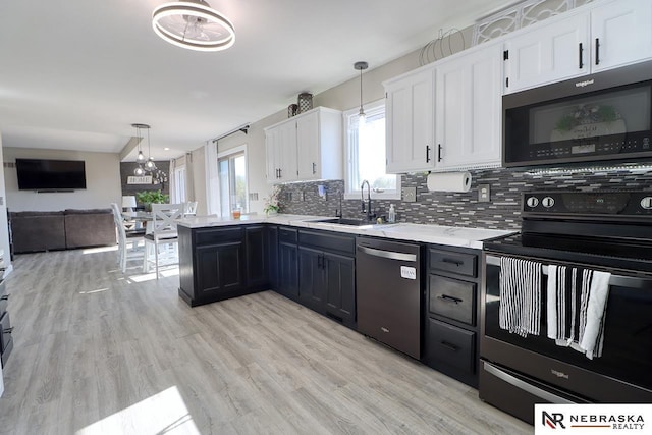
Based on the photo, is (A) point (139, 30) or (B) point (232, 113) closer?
(A) point (139, 30)

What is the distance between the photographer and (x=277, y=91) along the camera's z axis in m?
3.87

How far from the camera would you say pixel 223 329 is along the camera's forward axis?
2.79m

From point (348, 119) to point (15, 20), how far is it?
2754mm

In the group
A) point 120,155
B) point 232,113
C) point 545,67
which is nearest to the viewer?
point 545,67

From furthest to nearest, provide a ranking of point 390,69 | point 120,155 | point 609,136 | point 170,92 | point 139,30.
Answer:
point 120,155
point 170,92
point 390,69
point 139,30
point 609,136

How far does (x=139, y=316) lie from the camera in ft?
10.3

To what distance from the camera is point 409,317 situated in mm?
2162

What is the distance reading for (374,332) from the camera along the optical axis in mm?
2430

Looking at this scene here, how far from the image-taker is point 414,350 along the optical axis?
7.05 ft

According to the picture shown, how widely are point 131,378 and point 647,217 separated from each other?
2.98 meters

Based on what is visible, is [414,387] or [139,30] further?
[139,30]

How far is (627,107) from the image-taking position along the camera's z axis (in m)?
1.43

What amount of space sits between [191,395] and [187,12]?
2166mm

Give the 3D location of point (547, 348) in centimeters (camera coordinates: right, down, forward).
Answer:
(104, 61, 149)

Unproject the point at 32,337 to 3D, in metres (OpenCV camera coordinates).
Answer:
(-2.45, 1.00, 2.66)

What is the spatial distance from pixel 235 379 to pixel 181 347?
2.25 ft

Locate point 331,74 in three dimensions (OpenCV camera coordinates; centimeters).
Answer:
(6, -152, 339)

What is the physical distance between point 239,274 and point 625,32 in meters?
3.50

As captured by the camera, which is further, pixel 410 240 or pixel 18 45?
pixel 18 45

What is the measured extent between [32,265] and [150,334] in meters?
4.57

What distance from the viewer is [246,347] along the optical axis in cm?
245

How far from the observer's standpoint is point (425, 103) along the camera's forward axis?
2342mm
